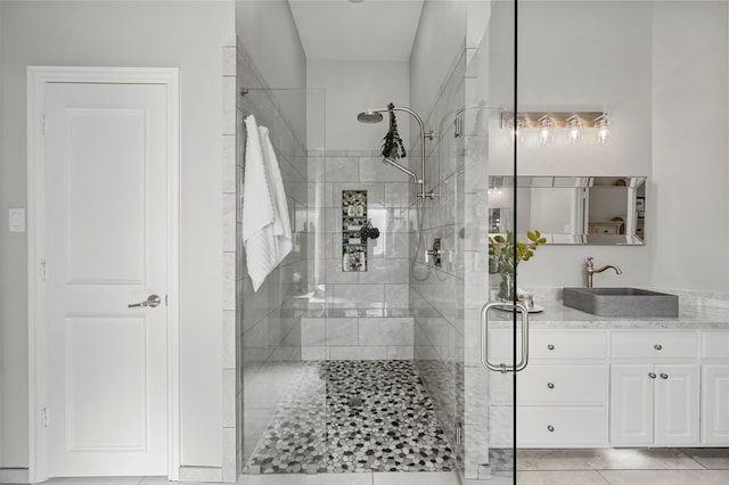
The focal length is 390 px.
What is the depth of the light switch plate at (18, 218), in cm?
201.0
